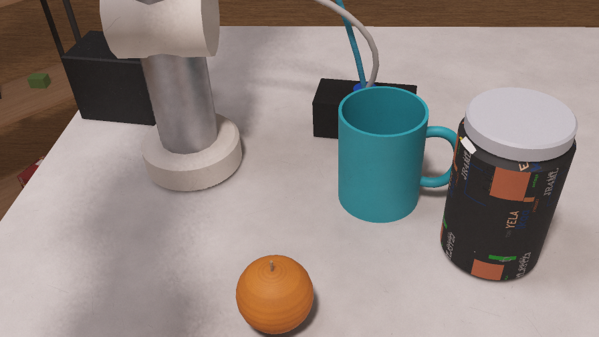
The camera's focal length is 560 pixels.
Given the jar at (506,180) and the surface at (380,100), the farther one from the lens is the surface at (380,100).
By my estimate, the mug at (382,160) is 0.487 metres from the camera.
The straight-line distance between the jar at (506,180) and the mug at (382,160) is 0.114 metres.
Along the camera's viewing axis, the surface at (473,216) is 0.441 metres out.
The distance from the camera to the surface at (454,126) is 0.649 metres.
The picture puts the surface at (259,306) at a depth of 0.415 metres.
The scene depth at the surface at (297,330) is 0.450 metres.
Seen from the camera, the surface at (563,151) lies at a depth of 0.396 metres.
